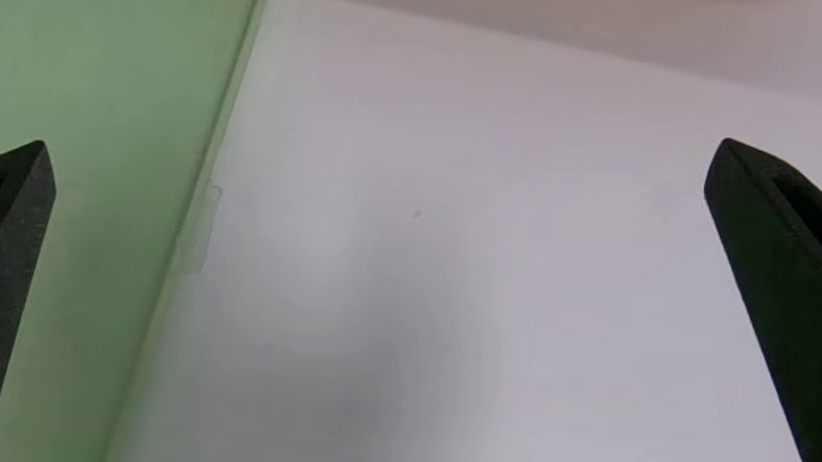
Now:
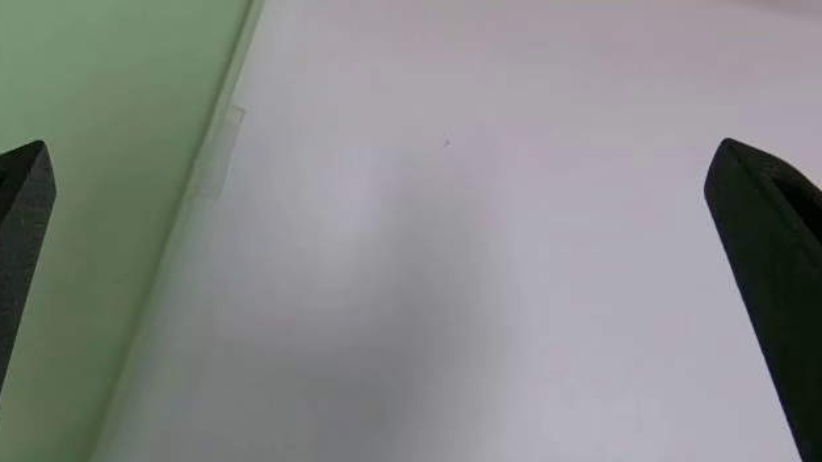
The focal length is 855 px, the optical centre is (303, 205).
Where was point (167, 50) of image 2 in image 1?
[149, 133]
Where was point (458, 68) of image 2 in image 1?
[425, 142]
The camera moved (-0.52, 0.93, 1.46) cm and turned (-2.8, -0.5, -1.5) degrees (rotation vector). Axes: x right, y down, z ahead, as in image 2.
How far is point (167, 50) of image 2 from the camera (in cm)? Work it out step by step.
Same point in image 1: (149, 133)
Lens distortion: small
With the camera's turn undone = (149, 133) rotated by (2.8, 0.5, 1.5) degrees = (158, 87)
Parallax in y = 87 - 50 = 37 px
Pixels from centre = 87 - 205 = -118 px
Depth = (focal length * move down - pixels from centre * move ahead) / parallax = (855 * 0.93 - (-118) * 1.46) / 37 = (795.15 - (-172.28)) / 37 = 967.43 / 37 = 26.1 cm
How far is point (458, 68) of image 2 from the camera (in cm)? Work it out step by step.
Same point in image 1: (425, 142)
Lens distortion: small
With the camera's turn undone = (425, 142) rotated by (2.8, 0.5, 1.5) degrees = (435, 103)
Parallax in y = 103 - 68 = 35 px
Pixels from centre = 103 - 205 = -102 px
Depth = (focal length * move down - pixels from centre * move ahead) / parallax = (855 * 0.93 - (-102) * 1.46) / 35 = (795.15 - (-148.92)) / 35 = 944.07 / 35 = 27.0 cm
